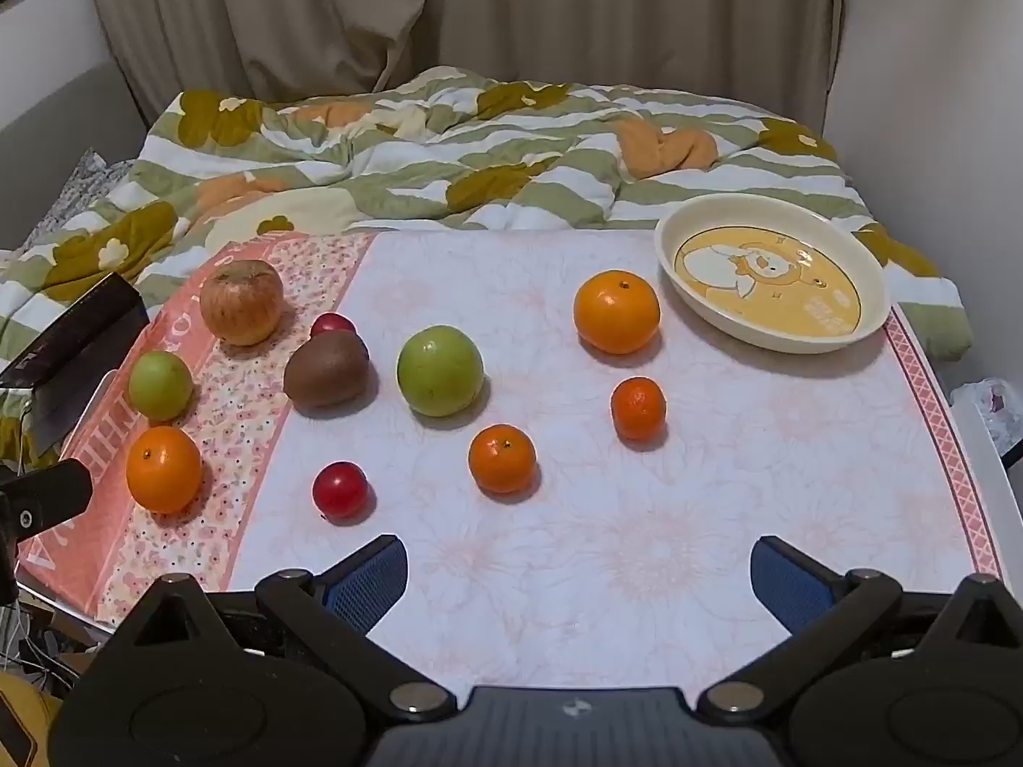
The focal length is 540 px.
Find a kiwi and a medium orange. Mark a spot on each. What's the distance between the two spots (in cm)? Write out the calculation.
Kiwi: pixel (328, 370), depth ≈ 31.7 cm
Medium orange: pixel (617, 305), depth ≈ 34.3 cm
Offset in the image plane ≈ 18.8 cm
Depth offset = 34.3 − 31.7 = 2.6 cm
Distance = √(offset in the image plane² + depth offset²) = √(18.8² + 2.6²) = 19.0 cm
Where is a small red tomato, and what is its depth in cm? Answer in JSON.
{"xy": [340, 491], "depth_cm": 27.7}
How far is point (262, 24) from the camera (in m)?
0.991
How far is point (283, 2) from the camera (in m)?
0.957
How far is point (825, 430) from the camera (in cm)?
33.4
